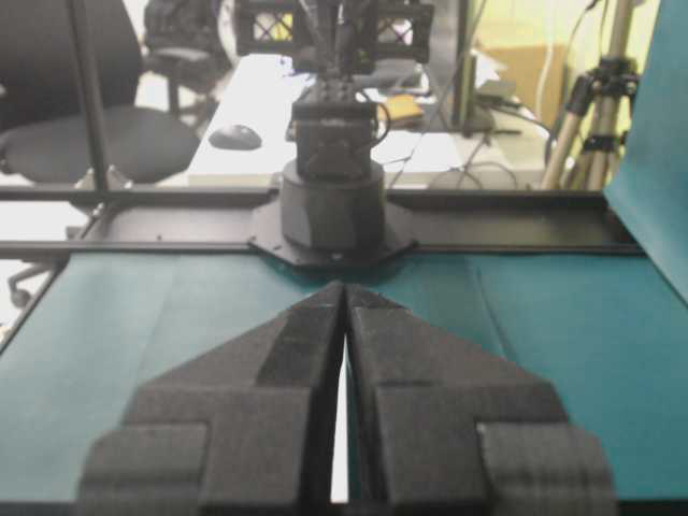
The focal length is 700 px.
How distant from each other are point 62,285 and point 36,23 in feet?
3.627

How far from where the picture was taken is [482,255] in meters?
0.785

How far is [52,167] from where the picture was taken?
1361mm

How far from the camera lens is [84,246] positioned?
79.0 cm

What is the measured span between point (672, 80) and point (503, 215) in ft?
0.821

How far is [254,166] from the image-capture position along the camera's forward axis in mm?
1076

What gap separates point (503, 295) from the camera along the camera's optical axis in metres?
0.713

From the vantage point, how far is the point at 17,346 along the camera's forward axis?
0.632 meters

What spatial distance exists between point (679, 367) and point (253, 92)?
40.35 inches

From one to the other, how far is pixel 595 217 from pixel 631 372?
0.330 meters

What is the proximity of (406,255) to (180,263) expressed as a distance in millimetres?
250

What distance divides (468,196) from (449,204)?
30 millimetres

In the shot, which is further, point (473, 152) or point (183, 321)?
point (473, 152)

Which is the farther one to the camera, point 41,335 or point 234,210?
point 234,210

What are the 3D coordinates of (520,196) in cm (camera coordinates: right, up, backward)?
(23.8, 9.4, -91.6)

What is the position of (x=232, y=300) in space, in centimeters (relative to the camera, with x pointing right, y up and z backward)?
(-10.7, -3.2, -69.7)

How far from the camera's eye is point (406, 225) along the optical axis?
0.829m

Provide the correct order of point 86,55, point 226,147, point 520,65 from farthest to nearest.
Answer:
point 520,65 > point 226,147 > point 86,55

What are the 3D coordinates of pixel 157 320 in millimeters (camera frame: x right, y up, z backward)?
(-174, -50, -668)

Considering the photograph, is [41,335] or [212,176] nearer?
[41,335]

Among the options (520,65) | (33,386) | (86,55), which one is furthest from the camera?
(520,65)

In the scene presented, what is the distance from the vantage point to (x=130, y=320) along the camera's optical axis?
2.194ft

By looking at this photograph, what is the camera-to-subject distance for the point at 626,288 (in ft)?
2.380
